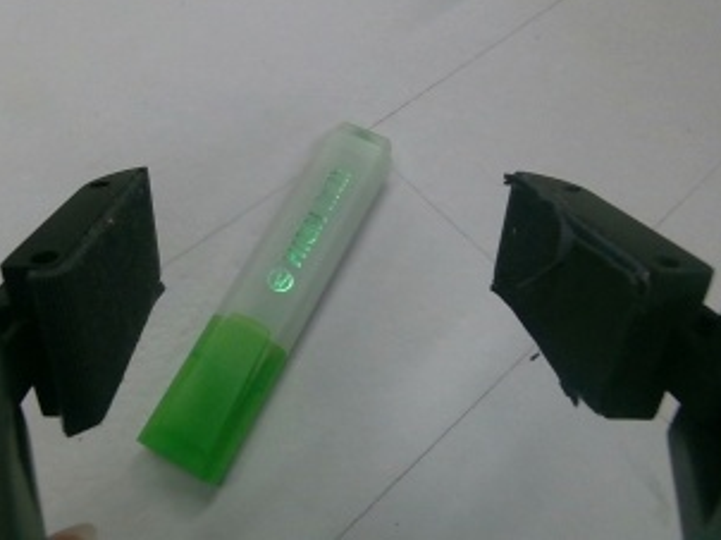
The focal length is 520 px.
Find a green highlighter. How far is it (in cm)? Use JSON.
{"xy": [273, 304], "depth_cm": 14.9}
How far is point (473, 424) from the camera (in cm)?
14.6
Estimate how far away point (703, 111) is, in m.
0.197
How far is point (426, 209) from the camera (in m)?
0.178
